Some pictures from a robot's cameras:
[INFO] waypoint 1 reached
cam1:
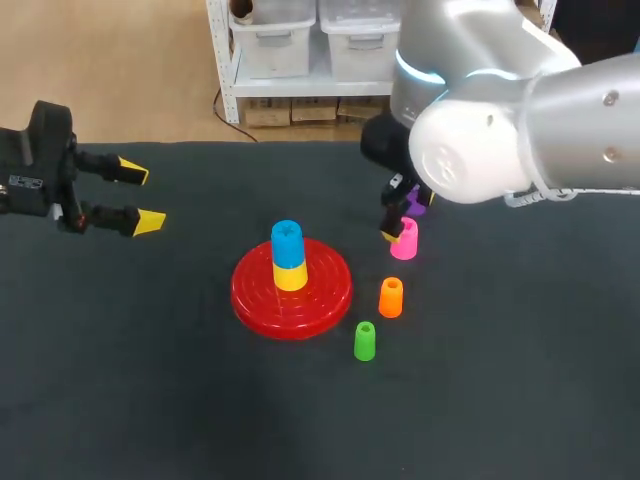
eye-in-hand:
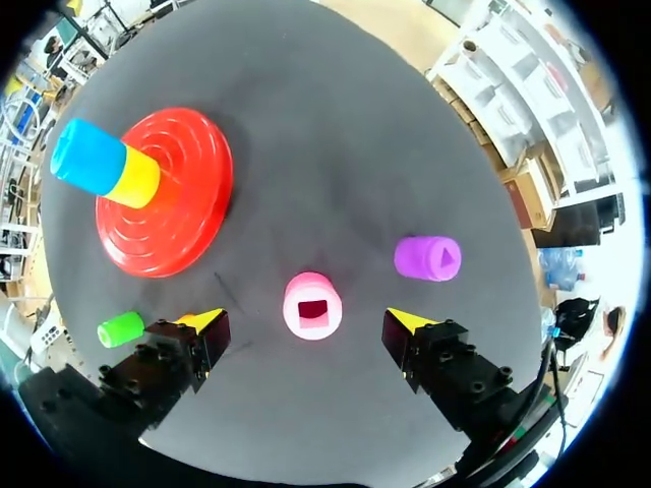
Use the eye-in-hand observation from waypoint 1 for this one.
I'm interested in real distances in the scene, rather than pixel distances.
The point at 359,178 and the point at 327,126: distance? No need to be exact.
2 in
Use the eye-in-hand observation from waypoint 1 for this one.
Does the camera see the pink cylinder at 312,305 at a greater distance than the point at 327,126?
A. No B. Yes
A
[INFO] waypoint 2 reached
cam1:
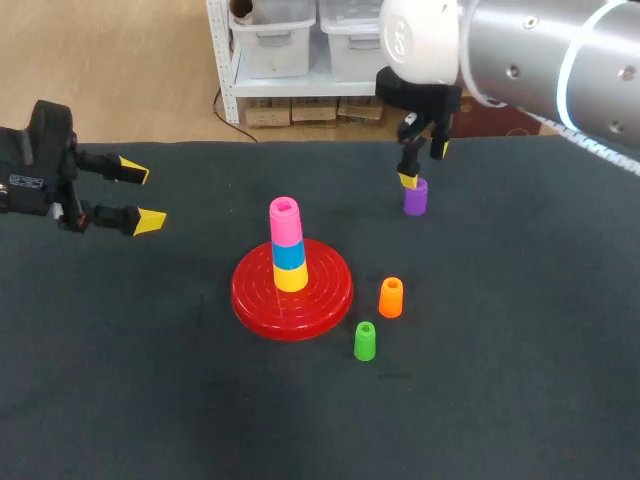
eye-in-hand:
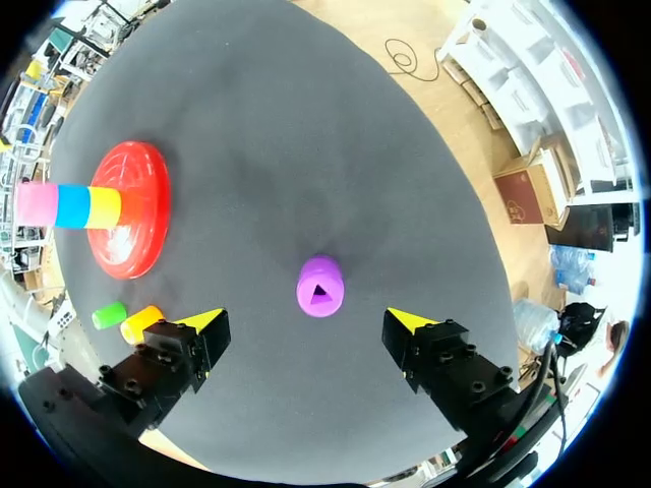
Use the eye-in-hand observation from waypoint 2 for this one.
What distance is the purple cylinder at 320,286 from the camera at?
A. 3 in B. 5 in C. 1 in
B
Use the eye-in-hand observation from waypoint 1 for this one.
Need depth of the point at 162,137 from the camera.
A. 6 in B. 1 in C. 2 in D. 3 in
A
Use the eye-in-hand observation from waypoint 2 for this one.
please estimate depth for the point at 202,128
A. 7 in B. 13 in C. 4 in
A
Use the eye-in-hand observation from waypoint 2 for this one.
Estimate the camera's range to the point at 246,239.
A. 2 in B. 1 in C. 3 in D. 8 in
D
